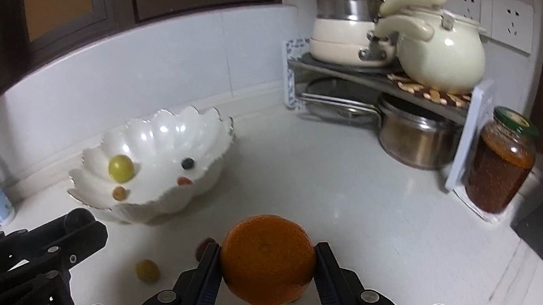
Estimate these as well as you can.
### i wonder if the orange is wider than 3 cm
yep

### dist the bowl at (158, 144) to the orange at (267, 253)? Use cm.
42.1 cm

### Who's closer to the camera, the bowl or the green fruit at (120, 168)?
the green fruit

